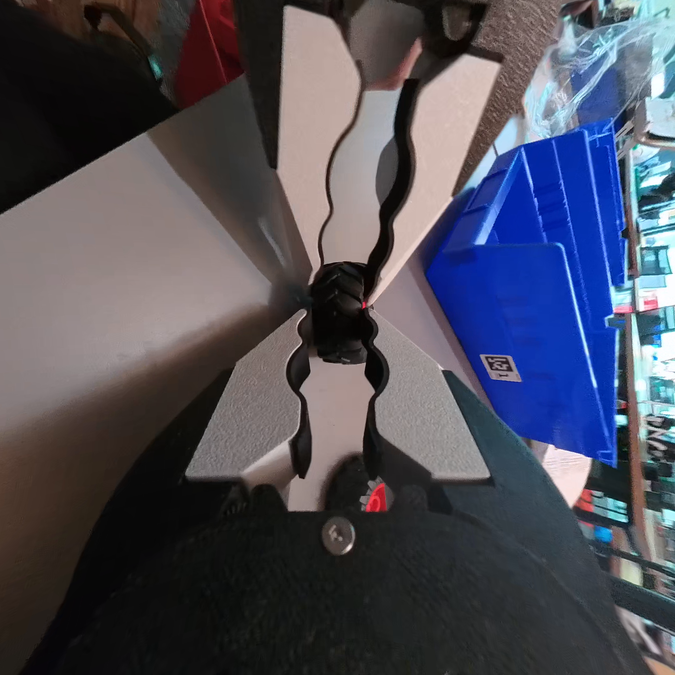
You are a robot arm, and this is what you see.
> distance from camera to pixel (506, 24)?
9 cm.
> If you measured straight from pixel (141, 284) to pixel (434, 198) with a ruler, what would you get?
13 cm.
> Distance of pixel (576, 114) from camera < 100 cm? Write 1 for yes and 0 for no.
1
